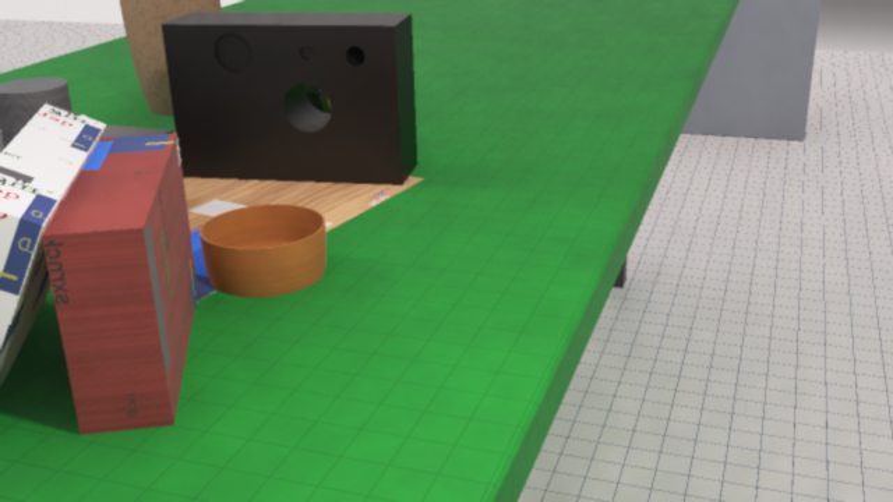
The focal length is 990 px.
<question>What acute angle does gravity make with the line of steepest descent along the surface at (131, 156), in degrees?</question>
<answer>approximately 90°</answer>
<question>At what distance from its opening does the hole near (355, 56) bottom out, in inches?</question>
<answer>approximately 1.0 in</answer>
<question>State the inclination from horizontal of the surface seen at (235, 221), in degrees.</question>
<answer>approximately 89°</answer>
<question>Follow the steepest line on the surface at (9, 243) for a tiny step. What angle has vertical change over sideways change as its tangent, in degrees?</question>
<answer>approximately 90°</answer>
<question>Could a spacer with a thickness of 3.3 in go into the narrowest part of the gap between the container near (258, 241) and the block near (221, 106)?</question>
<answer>yes</answer>
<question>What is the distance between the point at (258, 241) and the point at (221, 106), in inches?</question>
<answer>approximately 6.2 in</answer>
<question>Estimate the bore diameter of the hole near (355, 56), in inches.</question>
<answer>approximately 0.5 in</answer>
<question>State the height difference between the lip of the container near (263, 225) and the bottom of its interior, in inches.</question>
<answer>approximately 0.9 in</answer>
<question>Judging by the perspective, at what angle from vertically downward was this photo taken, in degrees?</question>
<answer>approximately 67°</answer>
